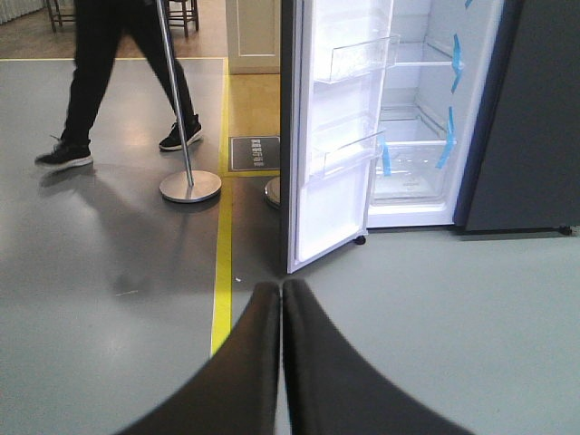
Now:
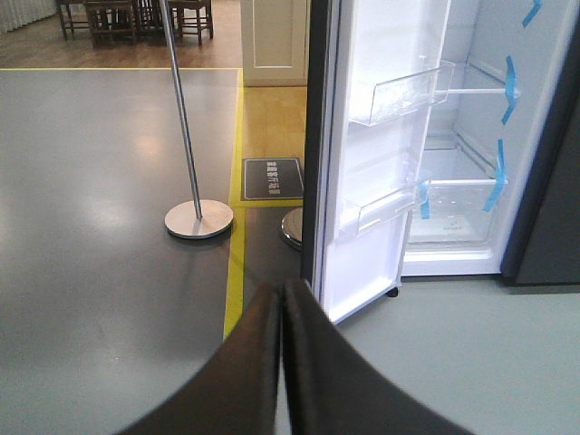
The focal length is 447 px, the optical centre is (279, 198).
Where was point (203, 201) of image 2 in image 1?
[194, 172]
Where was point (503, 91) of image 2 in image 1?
[450, 63]
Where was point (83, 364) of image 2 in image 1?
[95, 299]
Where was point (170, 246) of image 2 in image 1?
[166, 209]
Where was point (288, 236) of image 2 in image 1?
[271, 199]
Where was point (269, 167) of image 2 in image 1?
[254, 143]
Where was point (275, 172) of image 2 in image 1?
[259, 148]
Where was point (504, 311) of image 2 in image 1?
[454, 253]
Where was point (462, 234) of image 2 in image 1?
[420, 190]
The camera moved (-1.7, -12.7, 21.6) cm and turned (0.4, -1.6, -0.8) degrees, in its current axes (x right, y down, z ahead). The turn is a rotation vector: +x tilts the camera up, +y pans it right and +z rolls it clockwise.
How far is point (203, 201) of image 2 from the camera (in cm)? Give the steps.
Match in image 1: (194, 172)
Lens distortion: small
Without the rotation = (194, 172) rotated by (-0.4, 1.6, 0.8) degrees = (207, 174)
Shift in y = 174 - 201 = -27 px
Pixels from centre = 174 - 198 = -24 px
Depth = (focal length × move down - pixels from centre × move ahead) / shift = (447 × (-12.7) - (-24) × 21.6) / (-27) = (-5676.9 - (-518.4)) / (-27) = -5158.5 / (-27) = 191.1 cm
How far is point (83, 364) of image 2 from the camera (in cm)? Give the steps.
Match in image 1: (95, 299)
Lens distortion: small
Without the rotation = (95, 299) rotated by (-0.4, 1.6, 0.8) degrees = (108, 299)
Shift in y = 299 - 364 = -65 px
Pixels from centre = 299 - 198 = 101 px
Depth = (focal length × move down - pixels from centre × move ahead) / shift = (447 × (-12.7) - 101 × 21.6) / (-65) = (-5676.9 - 2181.6) / (-65) = -7858.5 / (-65) = 120.9 cm
